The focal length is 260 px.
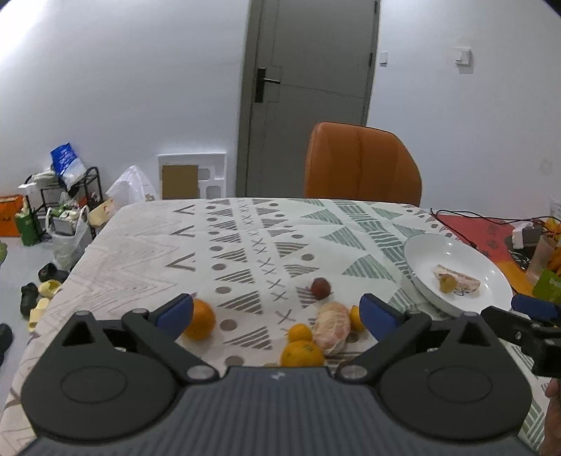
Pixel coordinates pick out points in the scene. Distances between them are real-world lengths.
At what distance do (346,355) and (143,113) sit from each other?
1.726 m

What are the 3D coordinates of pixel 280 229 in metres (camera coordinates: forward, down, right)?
(0.436, -0.008, 0.005)

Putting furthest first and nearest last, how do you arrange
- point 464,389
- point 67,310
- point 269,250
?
point 269,250 → point 67,310 → point 464,389

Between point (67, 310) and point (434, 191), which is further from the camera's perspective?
point (434, 191)

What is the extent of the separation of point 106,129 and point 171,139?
48.4 cm

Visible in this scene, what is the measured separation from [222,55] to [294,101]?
0.557m

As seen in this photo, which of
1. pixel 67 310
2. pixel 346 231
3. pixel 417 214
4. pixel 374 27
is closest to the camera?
pixel 67 310

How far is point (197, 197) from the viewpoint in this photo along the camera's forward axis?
1687 mm

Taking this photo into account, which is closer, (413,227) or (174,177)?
(413,227)

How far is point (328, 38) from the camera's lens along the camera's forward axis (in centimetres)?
134.0

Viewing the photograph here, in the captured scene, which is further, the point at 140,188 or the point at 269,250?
the point at 140,188

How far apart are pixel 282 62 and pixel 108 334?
1.730m

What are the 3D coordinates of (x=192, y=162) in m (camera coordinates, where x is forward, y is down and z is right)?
(1.583, -0.461, -0.553)

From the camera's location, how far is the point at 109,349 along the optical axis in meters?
0.060

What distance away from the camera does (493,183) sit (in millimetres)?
760

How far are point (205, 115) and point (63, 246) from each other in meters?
1.219

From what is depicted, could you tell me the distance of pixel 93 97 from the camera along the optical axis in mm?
1225

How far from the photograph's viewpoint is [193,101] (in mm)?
1422

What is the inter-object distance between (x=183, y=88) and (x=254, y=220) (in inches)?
54.19

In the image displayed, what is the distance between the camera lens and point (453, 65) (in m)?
0.821

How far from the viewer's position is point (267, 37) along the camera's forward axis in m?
1.289

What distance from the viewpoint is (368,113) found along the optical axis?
5.405ft

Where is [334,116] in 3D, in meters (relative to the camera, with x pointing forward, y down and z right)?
(1.633, -0.803, 0.387)
